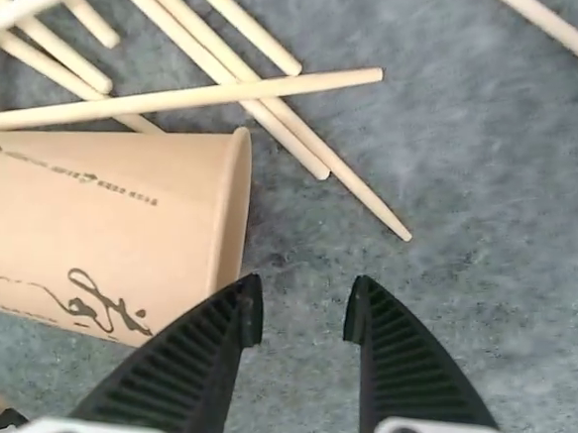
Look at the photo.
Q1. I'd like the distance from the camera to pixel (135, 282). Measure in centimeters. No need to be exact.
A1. 13 cm

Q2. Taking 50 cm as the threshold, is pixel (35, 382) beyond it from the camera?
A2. No

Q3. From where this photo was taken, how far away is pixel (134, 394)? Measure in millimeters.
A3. 86 mm

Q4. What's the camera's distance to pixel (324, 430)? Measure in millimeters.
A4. 233 mm

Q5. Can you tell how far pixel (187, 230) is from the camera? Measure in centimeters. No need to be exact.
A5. 12 cm

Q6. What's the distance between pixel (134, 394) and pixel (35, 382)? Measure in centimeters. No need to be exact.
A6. 14 cm

